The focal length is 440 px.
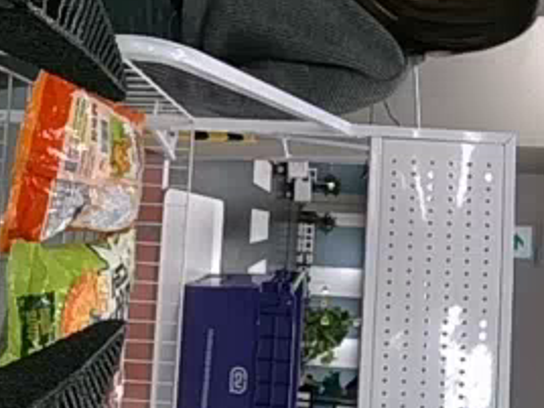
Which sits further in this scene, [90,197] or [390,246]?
[390,246]

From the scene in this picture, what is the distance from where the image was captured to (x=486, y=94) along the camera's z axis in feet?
7.144

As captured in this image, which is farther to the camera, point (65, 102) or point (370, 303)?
point (370, 303)

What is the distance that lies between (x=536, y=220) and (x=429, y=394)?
2960 mm

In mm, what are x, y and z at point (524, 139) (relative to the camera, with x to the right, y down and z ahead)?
(1280, -329, 2140)

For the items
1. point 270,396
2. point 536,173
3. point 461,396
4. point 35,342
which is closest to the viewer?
point 35,342

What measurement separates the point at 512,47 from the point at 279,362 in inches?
78.49

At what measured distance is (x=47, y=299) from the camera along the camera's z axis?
1.276 feet

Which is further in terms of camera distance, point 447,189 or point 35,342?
point 447,189

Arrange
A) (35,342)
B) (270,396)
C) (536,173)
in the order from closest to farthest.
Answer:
(35,342) < (270,396) < (536,173)

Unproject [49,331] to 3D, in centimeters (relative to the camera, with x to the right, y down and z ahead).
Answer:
(-19.2, 11.1, 39.1)

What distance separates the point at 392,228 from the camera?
0.566 meters

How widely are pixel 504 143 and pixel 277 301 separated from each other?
0.783 metres

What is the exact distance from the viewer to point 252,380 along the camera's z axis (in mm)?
1194

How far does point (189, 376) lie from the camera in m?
1.225

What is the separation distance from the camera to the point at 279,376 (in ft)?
3.880

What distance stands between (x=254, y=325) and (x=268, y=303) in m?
0.072

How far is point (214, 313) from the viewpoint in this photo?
1.225 metres

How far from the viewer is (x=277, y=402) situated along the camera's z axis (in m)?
1.178

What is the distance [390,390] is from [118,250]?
0.383 metres

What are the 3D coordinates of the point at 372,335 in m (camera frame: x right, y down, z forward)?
(0.130, 0.170, 0.556)

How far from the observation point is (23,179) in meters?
0.376

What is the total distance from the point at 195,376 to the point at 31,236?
0.953m
